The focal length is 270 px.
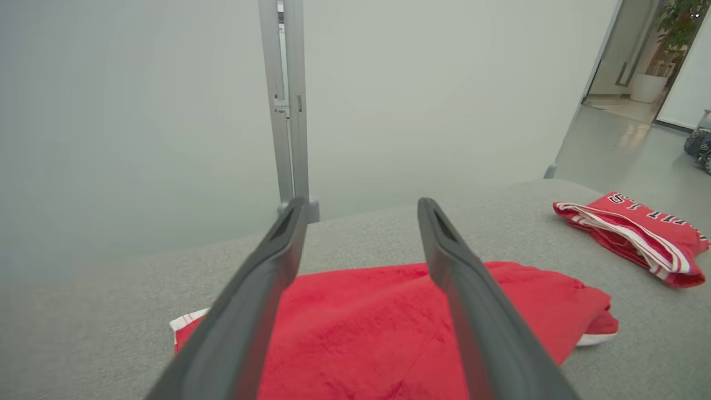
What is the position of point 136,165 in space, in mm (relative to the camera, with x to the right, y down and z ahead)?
(-442, -50, 537)

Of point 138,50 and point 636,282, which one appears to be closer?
point 636,282

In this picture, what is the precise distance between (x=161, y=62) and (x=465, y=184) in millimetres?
861

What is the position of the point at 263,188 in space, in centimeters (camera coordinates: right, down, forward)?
(-22.4, -0.6, 66.3)

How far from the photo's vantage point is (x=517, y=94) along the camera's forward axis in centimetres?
80.9

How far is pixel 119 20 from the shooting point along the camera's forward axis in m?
0.429

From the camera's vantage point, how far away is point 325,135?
0.653 metres

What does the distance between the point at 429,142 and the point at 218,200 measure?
0.574 meters

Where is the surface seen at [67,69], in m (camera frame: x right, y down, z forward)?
(-0.485, -0.204, 0.431)

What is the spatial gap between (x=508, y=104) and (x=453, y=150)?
0.217 meters

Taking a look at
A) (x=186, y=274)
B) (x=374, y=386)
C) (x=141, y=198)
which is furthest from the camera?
(x=141, y=198)

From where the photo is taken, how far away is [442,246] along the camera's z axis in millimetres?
82

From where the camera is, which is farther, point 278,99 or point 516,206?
point 278,99

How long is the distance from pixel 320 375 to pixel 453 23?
0.736 metres

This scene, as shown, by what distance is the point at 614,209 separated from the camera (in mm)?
449

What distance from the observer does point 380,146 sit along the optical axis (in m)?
0.721

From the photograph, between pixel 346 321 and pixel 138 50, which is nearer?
pixel 346 321

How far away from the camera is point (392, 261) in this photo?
34.3 centimetres

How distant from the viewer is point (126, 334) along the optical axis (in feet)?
0.794

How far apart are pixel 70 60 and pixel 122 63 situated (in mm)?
76

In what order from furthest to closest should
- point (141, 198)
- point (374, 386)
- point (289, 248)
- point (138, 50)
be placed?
point (141, 198), point (138, 50), point (374, 386), point (289, 248)

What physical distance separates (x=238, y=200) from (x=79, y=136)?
31.0 cm

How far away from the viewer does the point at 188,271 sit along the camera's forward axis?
316 mm
